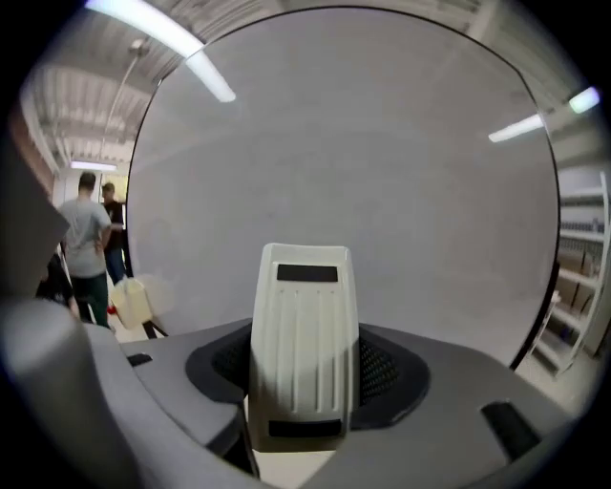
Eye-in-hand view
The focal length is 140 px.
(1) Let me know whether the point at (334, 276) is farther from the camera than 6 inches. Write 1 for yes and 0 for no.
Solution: 0
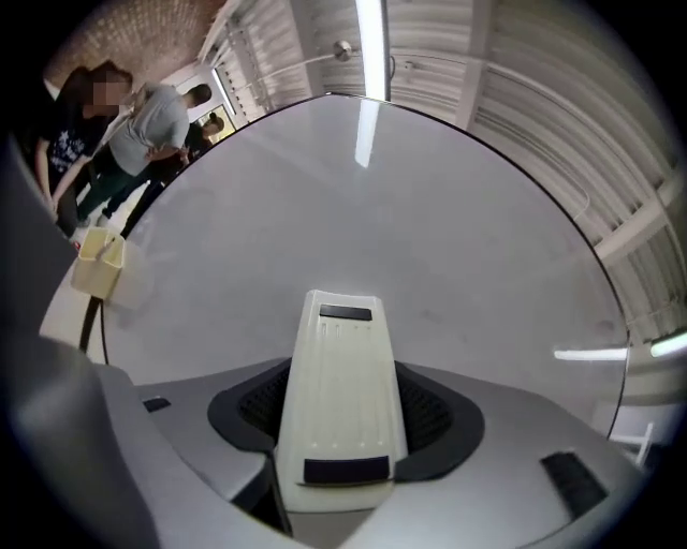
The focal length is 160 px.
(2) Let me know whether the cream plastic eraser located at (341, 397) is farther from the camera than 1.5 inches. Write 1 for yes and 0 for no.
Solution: 1
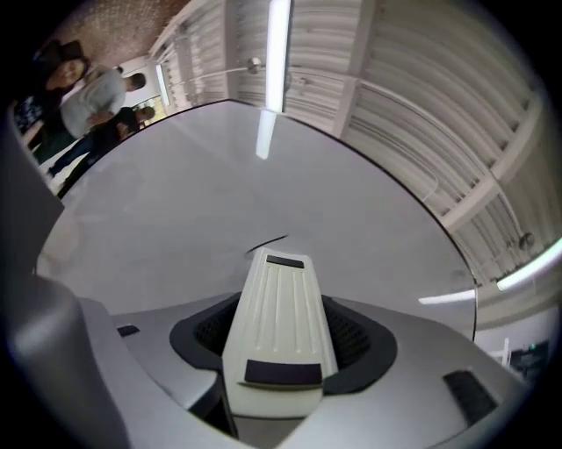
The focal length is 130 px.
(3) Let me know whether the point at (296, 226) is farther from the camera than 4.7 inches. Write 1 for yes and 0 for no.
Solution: 1
